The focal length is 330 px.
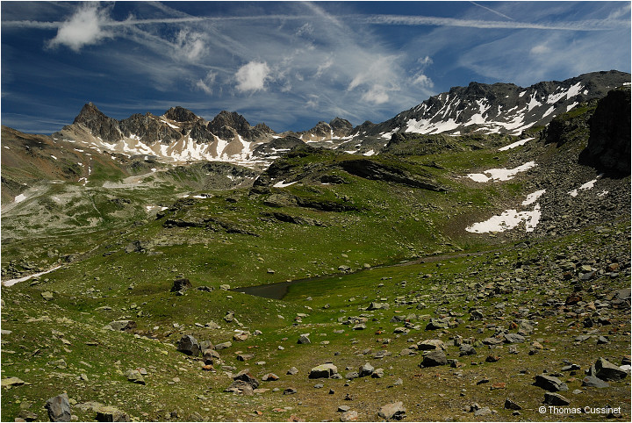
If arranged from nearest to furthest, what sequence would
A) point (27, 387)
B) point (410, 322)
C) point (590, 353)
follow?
point (27, 387) < point (590, 353) < point (410, 322)

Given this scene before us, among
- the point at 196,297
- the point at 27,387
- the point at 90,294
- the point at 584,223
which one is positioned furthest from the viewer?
the point at 584,223

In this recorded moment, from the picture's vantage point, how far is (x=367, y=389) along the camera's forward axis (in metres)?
17.1

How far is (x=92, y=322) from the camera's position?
26109 mm

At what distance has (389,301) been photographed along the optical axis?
135 ft

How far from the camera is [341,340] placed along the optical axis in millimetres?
27625

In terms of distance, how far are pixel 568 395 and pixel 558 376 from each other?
1.77 meters

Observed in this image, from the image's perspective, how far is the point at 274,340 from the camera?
95.1 ft

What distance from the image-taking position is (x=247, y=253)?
244ft

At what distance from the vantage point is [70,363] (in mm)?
16156

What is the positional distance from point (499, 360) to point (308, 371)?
36.9 feet

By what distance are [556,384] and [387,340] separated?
41.4ft

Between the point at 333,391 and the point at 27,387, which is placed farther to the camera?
the point at 333,391

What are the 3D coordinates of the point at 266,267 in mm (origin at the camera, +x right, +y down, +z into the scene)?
(-10530, 11835, 70375)

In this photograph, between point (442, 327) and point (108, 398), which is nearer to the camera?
point (108, 398)

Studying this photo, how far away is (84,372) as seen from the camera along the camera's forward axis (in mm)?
15844

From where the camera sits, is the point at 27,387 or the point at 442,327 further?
the point at 442,327

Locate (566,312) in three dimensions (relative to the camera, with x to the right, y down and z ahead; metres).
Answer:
(17.32, 7.01, 22.91)

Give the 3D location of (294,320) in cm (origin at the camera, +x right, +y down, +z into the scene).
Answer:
(-250, 1271, 3856)

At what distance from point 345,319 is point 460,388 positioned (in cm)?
2103

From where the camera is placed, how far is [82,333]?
20.1 metres

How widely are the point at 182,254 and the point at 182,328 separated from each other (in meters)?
43.1

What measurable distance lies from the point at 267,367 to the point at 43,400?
13.4 m
